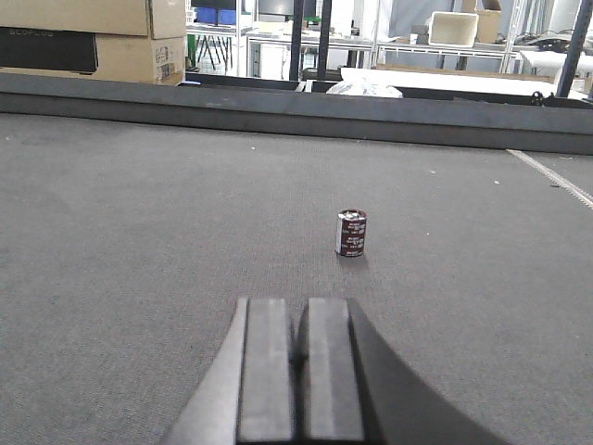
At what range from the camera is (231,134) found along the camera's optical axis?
0.873m

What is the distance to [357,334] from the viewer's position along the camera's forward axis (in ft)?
0.320

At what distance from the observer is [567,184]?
2.357 ft

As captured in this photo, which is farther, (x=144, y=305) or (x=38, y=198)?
(x=38, y=198)

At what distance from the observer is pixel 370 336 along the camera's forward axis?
9.8cm

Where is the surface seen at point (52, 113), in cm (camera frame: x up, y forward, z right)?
(18.8, 91.3, -48.2)

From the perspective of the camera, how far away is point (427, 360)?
33.6 cm

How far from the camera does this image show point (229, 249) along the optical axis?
0.468m

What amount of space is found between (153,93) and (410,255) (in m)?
0.625

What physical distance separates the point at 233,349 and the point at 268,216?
45.3 centimetres

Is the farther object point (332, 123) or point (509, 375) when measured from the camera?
point (332, 123)

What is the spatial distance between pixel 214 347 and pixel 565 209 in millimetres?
520

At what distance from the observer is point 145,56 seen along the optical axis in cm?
89.7

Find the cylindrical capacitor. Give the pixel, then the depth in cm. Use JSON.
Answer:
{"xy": [351, 233], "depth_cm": 45.6}

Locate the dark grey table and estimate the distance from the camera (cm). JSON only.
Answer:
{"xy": [140, 233], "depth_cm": 49.0}

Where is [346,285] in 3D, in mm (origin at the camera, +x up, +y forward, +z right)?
(-71, 420, 47)

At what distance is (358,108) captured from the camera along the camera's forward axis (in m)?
0.873

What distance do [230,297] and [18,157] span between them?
485 mm

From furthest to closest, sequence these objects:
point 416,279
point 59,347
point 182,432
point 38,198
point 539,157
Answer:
point 539,157 > point 38,198 > point 416,279 > point 59,347 > point 182,432
